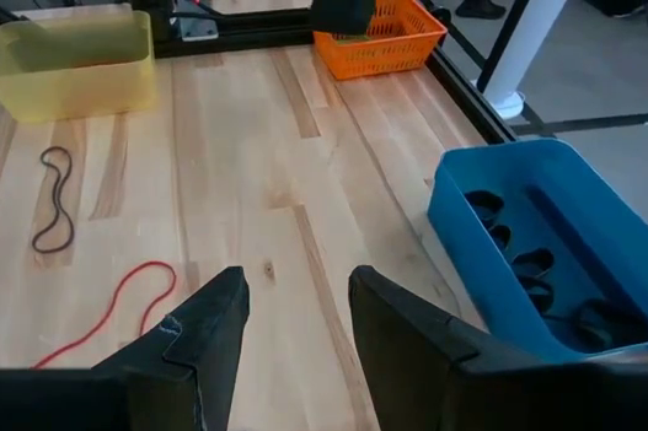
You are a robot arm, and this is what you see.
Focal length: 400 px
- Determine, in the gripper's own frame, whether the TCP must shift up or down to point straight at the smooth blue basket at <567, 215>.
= down
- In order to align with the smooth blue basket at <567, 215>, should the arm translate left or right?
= right
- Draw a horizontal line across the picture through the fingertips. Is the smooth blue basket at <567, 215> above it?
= yes
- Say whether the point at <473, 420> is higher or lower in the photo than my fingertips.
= lower
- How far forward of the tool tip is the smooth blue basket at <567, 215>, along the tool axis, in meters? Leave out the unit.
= 0.245
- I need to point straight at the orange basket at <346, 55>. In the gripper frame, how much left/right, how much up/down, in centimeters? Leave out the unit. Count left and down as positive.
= [-8.7, -6.9]
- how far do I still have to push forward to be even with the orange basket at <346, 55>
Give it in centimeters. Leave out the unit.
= 43.5
